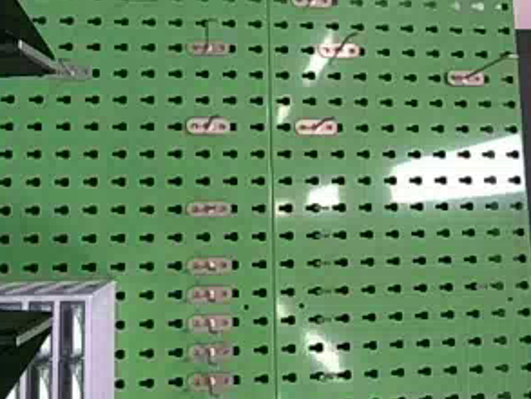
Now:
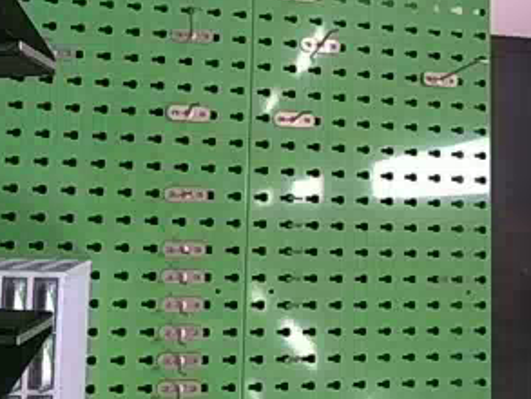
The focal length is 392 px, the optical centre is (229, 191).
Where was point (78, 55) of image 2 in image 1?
[95, 73]
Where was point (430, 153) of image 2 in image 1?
[459, 154]
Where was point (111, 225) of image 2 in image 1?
[134, 244]
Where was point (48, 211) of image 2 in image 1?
[70, 232]
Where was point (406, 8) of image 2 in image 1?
[425, 7]
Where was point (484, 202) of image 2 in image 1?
[521, 202]
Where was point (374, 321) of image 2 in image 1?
[411, 333]
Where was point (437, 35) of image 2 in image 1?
[459, 33]
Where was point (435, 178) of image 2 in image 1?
[467, 180]
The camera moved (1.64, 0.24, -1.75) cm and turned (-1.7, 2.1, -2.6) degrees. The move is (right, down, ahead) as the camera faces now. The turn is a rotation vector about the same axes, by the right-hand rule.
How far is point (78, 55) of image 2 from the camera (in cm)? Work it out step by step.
Same point in image 1: (95, 73)
Lens distortion: small
With the camera's turn undone = (95, 73) rotated by (1.7, -2.1, 2.6) degrees = (83, 52)
Parallax in x = 83 - 78 = 5 px, too small to triangulate
Depth ≈ 72.8 cm
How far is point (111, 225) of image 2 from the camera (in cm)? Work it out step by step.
Same point in image 1: (134, 244)
Lens distortion: small
With the camera's turn undone = (134, 244) rotated by (1.7, -2.1, 2.6) degrees = (117, 228)
Parallax in x = 117 - 111 = 6 px, too small to triangulate
Depth ≈ 70.6 cm
